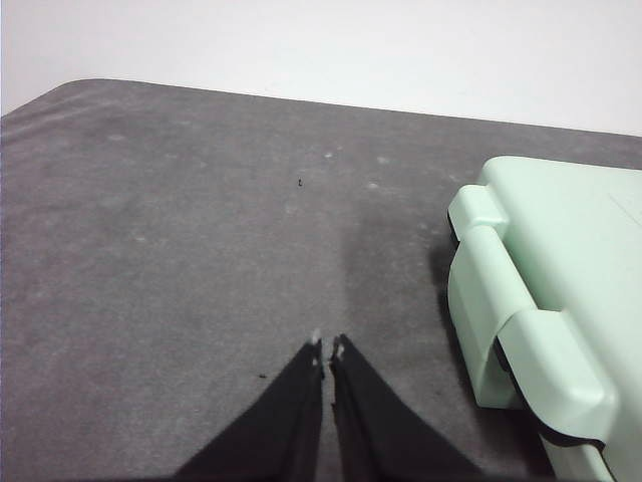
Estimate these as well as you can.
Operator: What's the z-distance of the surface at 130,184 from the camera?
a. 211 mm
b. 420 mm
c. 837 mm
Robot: b.
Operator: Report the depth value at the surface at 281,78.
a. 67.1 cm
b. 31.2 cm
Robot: a.
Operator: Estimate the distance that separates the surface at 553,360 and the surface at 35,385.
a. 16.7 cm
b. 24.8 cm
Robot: b.
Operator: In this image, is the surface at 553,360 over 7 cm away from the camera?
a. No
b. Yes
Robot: b.
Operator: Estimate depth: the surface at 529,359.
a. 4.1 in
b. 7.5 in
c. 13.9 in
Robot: b.
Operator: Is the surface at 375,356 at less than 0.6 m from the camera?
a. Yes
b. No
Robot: a.
